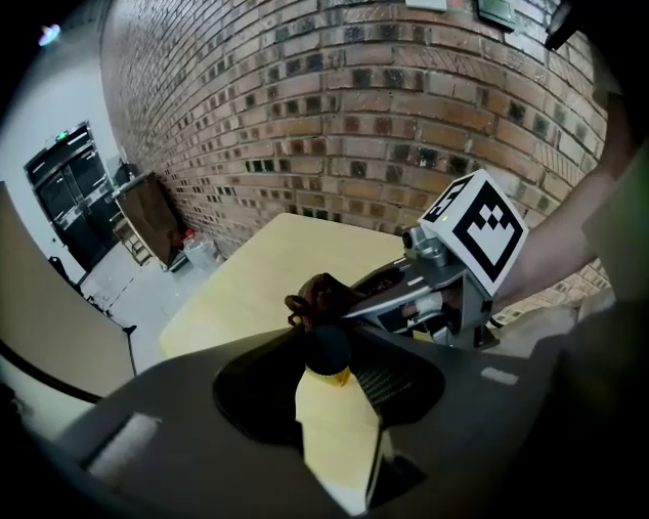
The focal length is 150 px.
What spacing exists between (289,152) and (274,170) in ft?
0.335

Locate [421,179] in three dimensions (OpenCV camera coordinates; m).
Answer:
(0.257, -0.211, 0.340)

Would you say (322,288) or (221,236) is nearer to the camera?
(322,288)

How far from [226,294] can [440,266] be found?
1.433 feet

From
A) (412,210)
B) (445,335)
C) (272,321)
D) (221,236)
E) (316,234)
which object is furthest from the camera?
(221,236)

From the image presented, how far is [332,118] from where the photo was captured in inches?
12.61

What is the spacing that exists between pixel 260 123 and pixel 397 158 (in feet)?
1.494

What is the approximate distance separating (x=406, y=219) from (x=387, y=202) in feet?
0.272

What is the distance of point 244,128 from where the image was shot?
0.422 metres

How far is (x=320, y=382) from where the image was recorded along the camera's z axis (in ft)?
0.750

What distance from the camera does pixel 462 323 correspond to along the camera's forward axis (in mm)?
92

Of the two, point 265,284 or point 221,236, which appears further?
point 221,236

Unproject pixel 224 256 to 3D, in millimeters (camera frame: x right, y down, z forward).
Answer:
(-1006, -26, 1400)

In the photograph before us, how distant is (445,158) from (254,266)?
0.585 m

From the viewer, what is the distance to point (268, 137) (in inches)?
16.67

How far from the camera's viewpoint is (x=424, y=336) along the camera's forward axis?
0.871 feet

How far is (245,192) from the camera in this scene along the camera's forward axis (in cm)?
65.8

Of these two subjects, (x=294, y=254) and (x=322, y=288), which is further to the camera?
(x=294, y=254)

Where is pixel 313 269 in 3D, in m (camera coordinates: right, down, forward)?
(-0.028, 0.027, 0.406)

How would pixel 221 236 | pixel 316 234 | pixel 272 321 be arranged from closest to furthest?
pixel 272 321 < pixel 316 234 < pixel 221 236

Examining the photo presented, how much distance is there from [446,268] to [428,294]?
2.4cm

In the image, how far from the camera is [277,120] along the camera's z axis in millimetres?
369

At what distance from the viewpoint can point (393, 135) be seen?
11.66 inches
